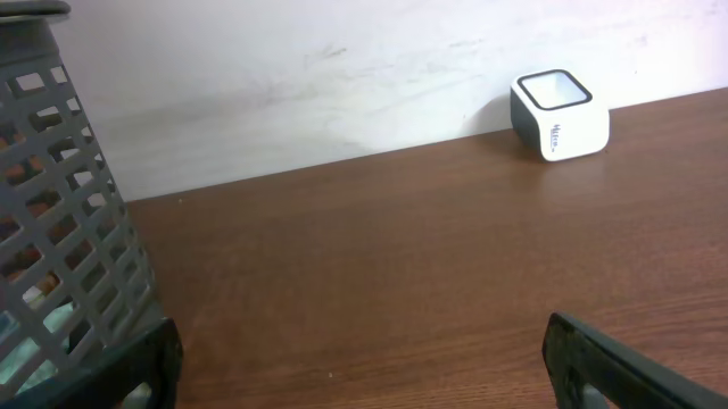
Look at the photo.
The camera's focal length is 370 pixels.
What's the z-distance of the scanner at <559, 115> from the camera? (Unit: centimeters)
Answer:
The camera is separated from the scanner at <559, 115> by 46.6 cm.
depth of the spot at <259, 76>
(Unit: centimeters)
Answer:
The distance from the camera to the spot at <259, 76> is 57.6 cm.
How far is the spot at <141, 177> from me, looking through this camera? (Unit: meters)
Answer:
The distance from the camera to the spot at <141, 177> is 0.664 m.
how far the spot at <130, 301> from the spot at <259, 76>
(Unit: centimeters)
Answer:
The distance of the spot at <130, 301> from the spot at <259, 76> is about 39.1 cm.
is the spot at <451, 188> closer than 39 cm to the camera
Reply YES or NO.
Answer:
NO
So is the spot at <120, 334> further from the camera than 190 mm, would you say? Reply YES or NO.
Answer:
YES
